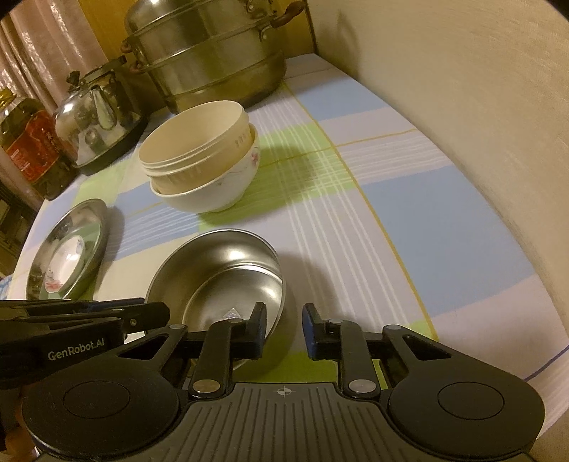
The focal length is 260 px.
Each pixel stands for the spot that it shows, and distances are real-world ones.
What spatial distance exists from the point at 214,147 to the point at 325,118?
215 millimetres

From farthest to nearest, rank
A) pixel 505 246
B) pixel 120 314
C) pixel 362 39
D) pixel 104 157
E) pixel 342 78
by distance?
pixel 104 157 → pixel 342 78 → pixel 362 39 → pixel 505 246 → pixel 120 314

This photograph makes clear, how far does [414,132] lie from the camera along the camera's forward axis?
29.2 cm

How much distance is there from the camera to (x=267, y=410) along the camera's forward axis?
49 millimetres

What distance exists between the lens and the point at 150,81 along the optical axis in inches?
20.71

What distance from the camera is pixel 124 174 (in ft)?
1.42

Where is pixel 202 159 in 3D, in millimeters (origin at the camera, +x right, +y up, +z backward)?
(-67, 72, -206)

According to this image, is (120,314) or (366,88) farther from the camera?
(366,88)

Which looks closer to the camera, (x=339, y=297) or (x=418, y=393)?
(x=418, y=393)

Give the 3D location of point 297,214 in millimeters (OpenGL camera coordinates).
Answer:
(14, 31, -262)

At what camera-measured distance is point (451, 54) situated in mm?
174

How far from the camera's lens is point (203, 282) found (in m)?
0.22

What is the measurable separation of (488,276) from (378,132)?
224mm

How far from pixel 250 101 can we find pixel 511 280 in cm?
46.0

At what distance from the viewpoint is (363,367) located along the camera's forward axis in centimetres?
6.5

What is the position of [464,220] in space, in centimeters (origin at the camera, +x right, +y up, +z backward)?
(17.0, 2.4, -20.7)

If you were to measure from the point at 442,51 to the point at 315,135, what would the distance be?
201 mm

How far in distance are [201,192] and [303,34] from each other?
0.59 m

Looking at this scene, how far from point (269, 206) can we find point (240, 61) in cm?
27.4

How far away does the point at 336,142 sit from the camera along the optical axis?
313mm

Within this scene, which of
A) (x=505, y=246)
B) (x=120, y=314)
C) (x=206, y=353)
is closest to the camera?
(x=206, y=353)

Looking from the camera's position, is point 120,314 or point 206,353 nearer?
point 206,353

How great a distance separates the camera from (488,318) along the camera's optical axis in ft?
0.51
